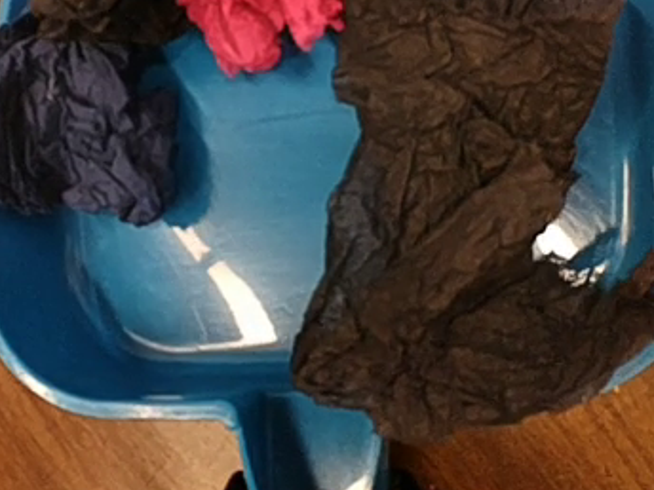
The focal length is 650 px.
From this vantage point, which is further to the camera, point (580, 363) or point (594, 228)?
point (594, 228)

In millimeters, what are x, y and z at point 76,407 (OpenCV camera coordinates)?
(-35, 24, 86)

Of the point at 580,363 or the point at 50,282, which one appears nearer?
the point at 580,363

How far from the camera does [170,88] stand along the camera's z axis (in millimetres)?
108

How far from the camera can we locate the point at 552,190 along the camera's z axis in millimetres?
81

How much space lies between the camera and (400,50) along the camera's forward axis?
8.6cm

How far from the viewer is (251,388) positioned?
90mm

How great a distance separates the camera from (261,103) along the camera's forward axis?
107 mm

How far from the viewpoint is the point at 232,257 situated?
0.356 ft

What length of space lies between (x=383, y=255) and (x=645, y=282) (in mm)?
37

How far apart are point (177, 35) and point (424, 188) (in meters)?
0.050

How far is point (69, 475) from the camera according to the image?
0.119m

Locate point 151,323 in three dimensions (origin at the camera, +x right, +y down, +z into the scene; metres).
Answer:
(-0.031, 0.014, 0.110)

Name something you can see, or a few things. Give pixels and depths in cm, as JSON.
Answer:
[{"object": "blue plastic dustpan", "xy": [208, 278], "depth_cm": 10.9}]

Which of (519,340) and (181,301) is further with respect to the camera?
(181,301)

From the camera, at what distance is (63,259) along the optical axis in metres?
0.109

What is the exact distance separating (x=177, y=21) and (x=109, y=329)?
5.5 cm
